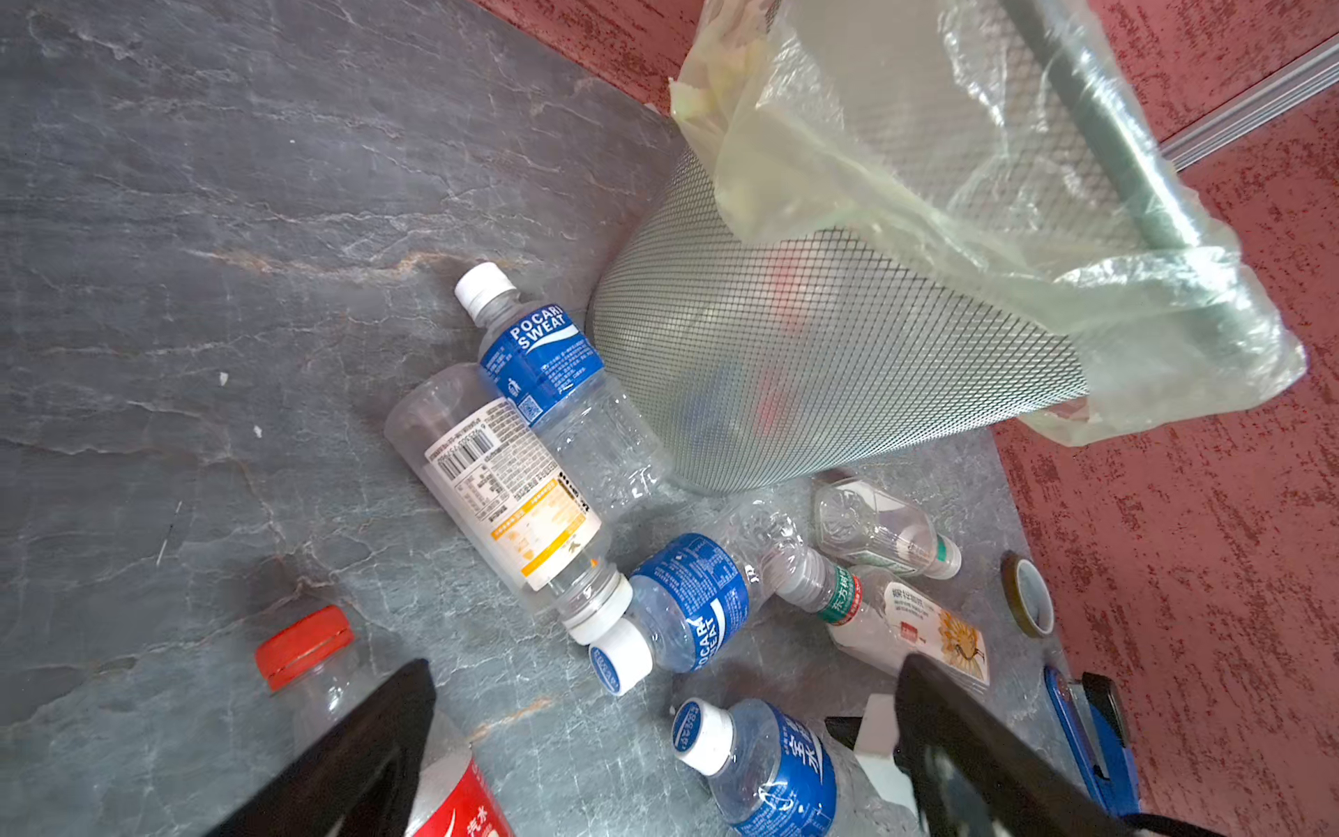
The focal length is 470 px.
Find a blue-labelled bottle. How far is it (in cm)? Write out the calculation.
Location: (541, 361)
Edge pixels: (471, 270), (644, 496)
Apparent size = √((644 − 471)² + (496 − 270)²) = 285 px
Real size ≈ 15.9 cm
Distance = focal length × real size / apparent size = 470 × 15.9 / 285 = 26.2 cm
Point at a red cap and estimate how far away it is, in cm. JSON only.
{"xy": [314, 637], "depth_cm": 18.0}
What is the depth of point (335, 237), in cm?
28.0
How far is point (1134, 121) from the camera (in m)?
0.12
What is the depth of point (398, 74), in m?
0.34
